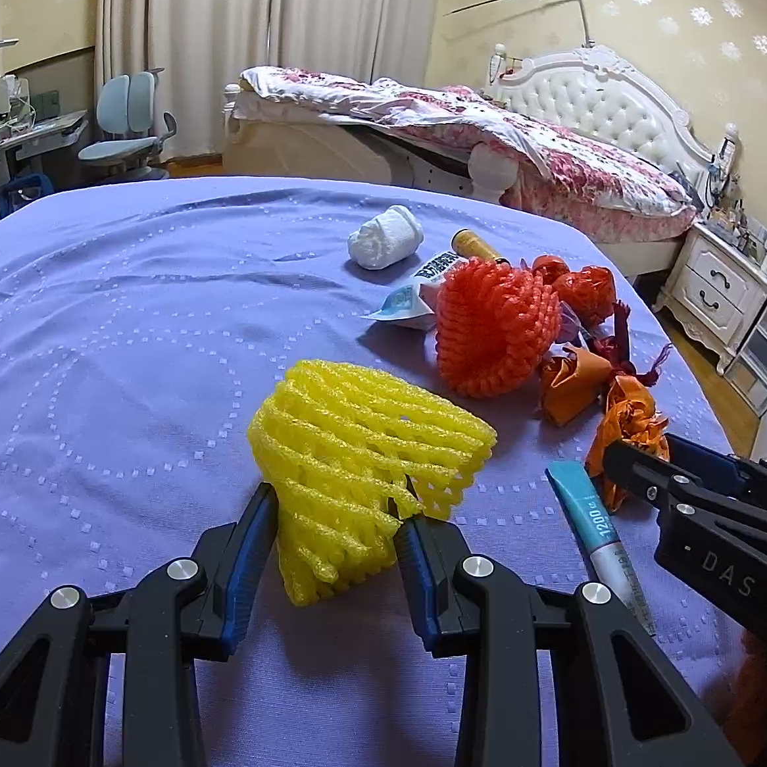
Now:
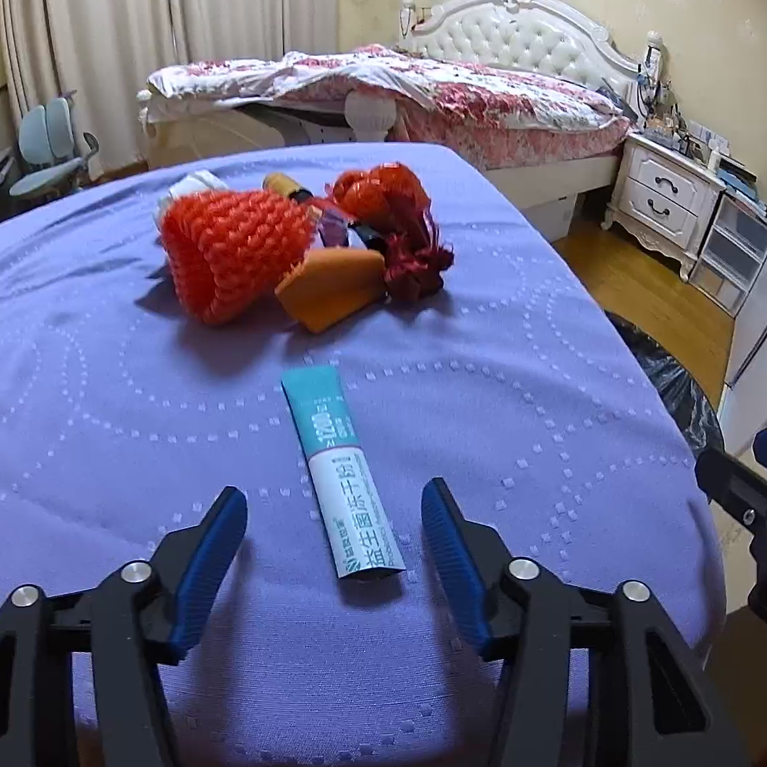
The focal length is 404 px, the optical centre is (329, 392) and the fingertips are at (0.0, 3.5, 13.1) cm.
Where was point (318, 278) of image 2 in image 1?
[580, 378]
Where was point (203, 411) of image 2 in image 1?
[484, 492]
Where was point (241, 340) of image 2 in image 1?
[496, 419]
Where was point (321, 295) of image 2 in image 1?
[570, 391]
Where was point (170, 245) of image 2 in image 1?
[455, 307]
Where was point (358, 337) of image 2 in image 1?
[589, 436]
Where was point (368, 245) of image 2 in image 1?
[589, 345]
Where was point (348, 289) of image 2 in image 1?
[583, 389]
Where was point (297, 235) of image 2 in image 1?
[556, 327]
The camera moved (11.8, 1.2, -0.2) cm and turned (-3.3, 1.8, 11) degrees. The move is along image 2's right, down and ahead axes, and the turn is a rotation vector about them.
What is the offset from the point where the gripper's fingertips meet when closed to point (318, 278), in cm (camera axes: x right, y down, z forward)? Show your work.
Match in image 1: (580, 378)
Lens distortion: too large to triangulate
Estimated depth ≈ 17.5 cm
Right of the camera ≈ -0.5 cm
Down from the camera ≈ -5.1 cm
Offset = (right, down, depth) − fingertips = (-0.5, -5.1, 17.5) − (0.0, 3.5, 13.1) = (-0.5, -8.6, 4.4) cm
Between the fingers? no
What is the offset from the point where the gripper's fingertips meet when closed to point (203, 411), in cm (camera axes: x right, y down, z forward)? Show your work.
Match in image 1: (484, 492)
Lens distortion: small
With the camera's turn undone = (484, 492) rotated by (3.3, -1.8, -11) degrees = (482, 437)
Disparity in x = 482 − 203 = 279 px
Pixels from centre = 482 − 329 = 153 px
Depth = (focal length × move right − pixels from centre × move ahead) ÷ disparity = (404 × 11.8 − 153 × (-0.2)) ÷ 279 = (4767.2 − (-30.6)) ÷ 279 = 4797.8 ÷ 279 = 17.2 cm
Right of the camera ≈ -5.6 cm
Down from the camera ≈ 0.8 cm
Offset = (right, down, depth) − fingertips = (-5.6, 0.8, 17.2) − (0.0, 3.5, 13.1) = (-5.6, -2.7, 4.1) cm
Between the fingers? no
